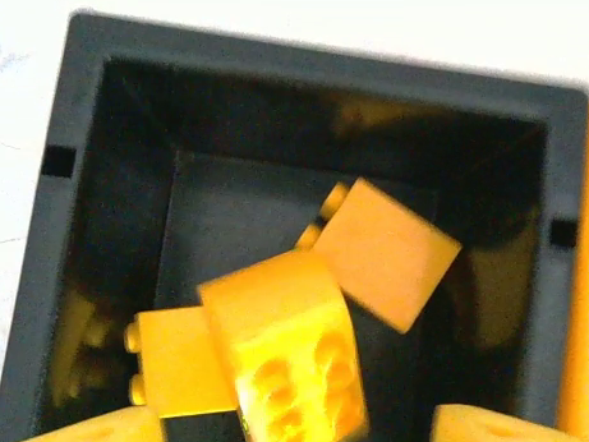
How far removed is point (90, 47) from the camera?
0.111 m

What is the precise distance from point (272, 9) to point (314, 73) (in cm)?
9.9

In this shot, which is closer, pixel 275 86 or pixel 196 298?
pixel 275 86

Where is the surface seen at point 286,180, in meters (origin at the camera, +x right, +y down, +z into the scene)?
(-0.003, -0.015, 0.188)

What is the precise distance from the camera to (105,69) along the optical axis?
0.112 meters

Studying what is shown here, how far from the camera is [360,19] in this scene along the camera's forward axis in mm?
199

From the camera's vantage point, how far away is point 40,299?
10.5cm

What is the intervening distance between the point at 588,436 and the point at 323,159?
10.9cm

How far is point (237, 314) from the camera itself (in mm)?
118

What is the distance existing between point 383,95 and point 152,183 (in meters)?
0.083

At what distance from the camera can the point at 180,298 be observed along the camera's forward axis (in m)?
0.181

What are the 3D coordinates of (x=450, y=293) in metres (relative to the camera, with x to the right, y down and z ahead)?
(0.049, 0.023, 0.156)

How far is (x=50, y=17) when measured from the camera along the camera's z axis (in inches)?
7.70

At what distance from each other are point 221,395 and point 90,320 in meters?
0.045

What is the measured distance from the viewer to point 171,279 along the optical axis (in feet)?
0.598

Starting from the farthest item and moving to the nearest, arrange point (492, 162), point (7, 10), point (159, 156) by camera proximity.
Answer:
1. point (7, 10)
2. point (159, 156)
3. point (492, 162)

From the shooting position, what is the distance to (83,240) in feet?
0.376

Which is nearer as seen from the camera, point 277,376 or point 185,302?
point 277,376

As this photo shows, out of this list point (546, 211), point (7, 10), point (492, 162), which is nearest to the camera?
point (546, 211)

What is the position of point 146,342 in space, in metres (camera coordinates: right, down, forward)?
(-0.044, 0.036, 0.147)

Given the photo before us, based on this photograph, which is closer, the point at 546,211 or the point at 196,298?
the point at 546,211

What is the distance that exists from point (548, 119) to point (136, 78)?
0.096 metres

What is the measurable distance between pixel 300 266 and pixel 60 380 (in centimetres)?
6.2
